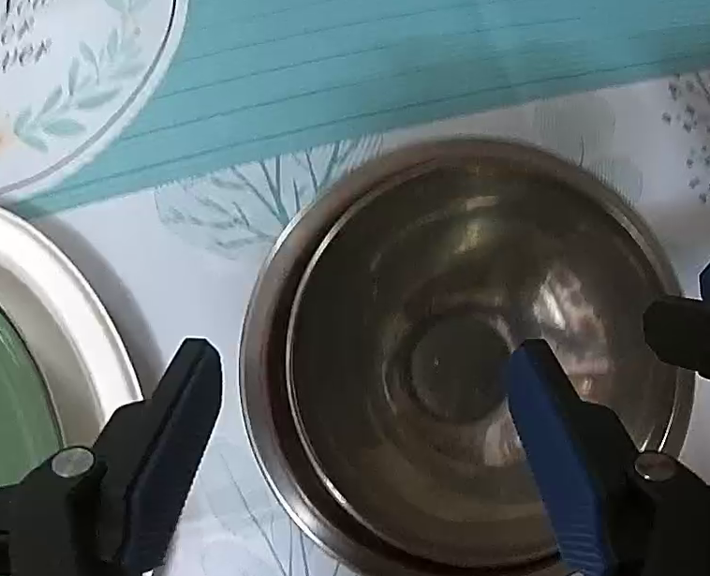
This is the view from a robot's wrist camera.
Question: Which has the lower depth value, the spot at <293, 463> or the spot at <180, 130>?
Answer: Between the spot at <293, 463> and the spot at <180, 130>, the one that comes first in depth is the spot at <293, 463>.

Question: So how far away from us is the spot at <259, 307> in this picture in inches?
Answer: The distance from the camera to the spot at <259, 307> comes out to 6.8 in.

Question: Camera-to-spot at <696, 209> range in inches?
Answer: The distance from the camera to the spot at <696, 209> is 9.5 in.

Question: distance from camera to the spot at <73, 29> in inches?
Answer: The spot at <73, 29> has a depth from the camera of 9.6 in.

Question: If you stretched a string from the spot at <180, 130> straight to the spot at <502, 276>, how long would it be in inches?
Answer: Measured point to point, the spot at <180, 130> and the spot at <502, 276> are 5.9 in apart.

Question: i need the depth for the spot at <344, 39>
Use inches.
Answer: Relative to the camera, the spot at <344, 39> sits at a depth of 9.8 in.

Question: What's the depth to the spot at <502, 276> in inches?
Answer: Along the camera's viewing axis, the spot at <502, 276> is 7.4 in out.

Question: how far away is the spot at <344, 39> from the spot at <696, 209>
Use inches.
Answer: A straight line from the spot at <696, 209> to the spot at <344, 39> would be 7.4 in long.

